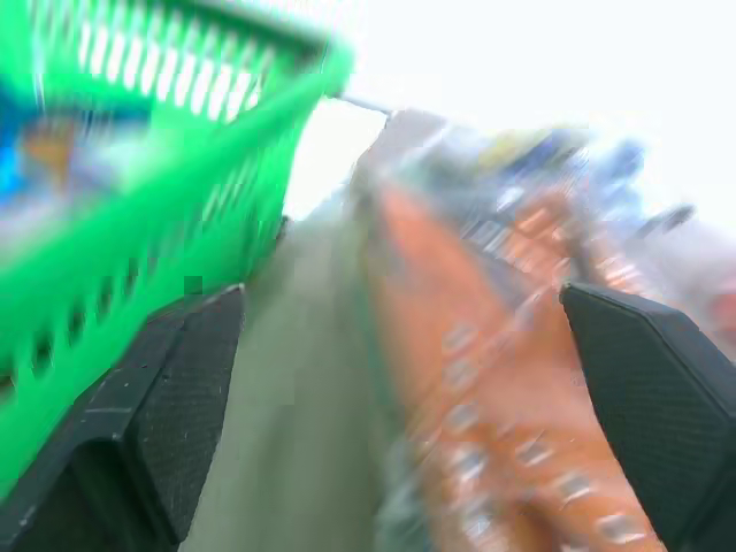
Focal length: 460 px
**distance camera the basket at (69, 148)
Give it in cm. A rough figure will do. Return JSON.**
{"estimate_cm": 27}

**What's the length of the vector from the basket at (69, 148) to the spot at pixel (178, 398)? Give it in cm. A rough figure will do. Return JSON.**
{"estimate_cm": 27}

**Camera-to-spot at pixel (706, 415) range? Give it in cm. A rough figure will do. Return JSON.**
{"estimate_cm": 6}

**Find the distance between the spot at pixel (715, 530) and the camera. Give it in cm. A rough figure will do. Return JSON.**
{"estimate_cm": 6}

**How far away does the spot at pixel (667, 423) sit from the point where this was shot? Give it in cm. A rough figure will do. Return JSON.**
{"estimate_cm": 7}

**Quick one: the spot at pixel (176, 87) or the spot at pixel (178, 398), which is farther out from the camera? Return JSON.**
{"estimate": "spot at pixel (176, 87)"}

